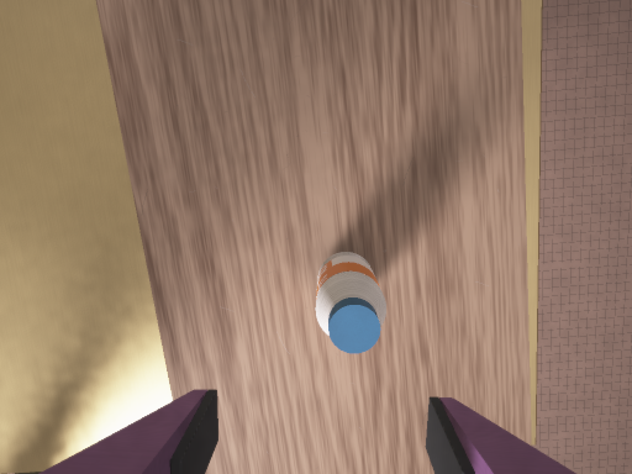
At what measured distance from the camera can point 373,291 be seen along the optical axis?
248 mm

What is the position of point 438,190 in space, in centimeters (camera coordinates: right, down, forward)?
(9.9, -3.7, 31.5)

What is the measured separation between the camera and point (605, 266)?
1.145 metres

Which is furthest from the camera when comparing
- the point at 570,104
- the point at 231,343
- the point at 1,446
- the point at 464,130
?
the point at 570,104

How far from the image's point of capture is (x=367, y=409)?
350 millimetres

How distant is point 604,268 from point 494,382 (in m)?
1.059

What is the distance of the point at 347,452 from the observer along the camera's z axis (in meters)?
0.357

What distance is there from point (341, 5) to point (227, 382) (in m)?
0.323

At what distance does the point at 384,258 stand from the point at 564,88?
1.052 metres

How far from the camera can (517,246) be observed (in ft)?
1.053

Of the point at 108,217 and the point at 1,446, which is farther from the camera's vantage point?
the point at 1,446

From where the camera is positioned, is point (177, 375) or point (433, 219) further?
point (177, 375)

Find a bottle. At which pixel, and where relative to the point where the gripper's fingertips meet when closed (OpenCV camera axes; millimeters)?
[349,303], offset (18, -8, 127)

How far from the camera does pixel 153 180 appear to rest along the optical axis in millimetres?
320

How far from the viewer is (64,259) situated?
0.333 m

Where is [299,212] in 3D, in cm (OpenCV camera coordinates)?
(-1.4, -2.0, 32.1)

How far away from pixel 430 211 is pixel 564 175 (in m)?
1.006

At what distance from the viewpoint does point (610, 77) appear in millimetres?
1056
